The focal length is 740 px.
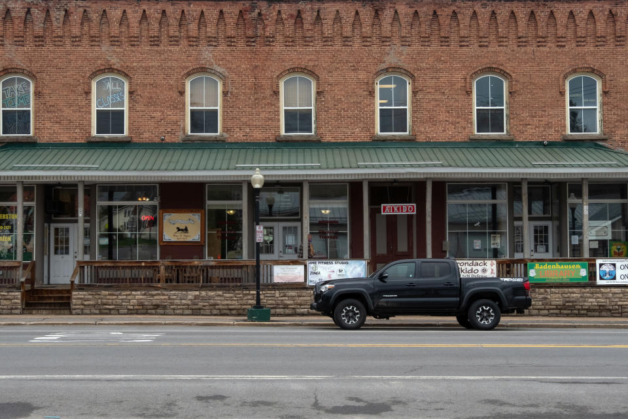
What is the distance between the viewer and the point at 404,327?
61.5 ft

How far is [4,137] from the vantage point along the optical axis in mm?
23469

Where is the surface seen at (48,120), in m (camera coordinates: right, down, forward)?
(-8.42, -2.83, 23.61)

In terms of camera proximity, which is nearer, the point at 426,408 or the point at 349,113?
the point at 426,408

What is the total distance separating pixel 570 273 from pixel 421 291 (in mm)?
6208

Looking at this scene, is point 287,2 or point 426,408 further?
point 287,2

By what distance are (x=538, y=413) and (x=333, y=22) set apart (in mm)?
18056

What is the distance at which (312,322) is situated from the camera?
19.4 metres

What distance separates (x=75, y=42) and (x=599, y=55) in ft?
55.3

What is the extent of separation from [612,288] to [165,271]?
42.1 ft

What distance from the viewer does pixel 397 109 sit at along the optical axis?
2411 centimetres

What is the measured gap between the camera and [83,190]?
74.5 ft

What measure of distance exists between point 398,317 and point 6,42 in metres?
14.9

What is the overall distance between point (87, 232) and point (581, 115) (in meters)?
16.5

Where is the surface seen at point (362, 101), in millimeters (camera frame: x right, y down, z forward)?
(1550, -3489, 23984)

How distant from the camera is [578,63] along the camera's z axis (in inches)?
948

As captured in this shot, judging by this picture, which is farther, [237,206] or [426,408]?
[237,206]

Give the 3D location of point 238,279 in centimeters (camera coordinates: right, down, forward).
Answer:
(-218, 201, 2147)

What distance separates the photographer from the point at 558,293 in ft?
70.0

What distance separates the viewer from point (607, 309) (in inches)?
840

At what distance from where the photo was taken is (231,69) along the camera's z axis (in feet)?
78.4
